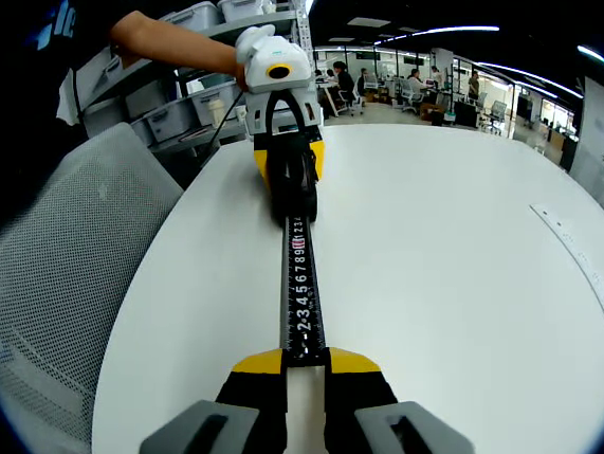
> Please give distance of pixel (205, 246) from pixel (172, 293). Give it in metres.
Straight line: 0.067 metres.
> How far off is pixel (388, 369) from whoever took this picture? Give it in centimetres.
The depth is 11.1 centimetres.
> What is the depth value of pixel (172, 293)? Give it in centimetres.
Estimated at 18.2 centimetres.
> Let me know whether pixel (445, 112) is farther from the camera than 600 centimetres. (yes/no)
No.
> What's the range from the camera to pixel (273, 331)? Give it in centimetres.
Roughly 14.5 centimetres.
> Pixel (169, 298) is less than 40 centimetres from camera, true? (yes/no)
Yes.
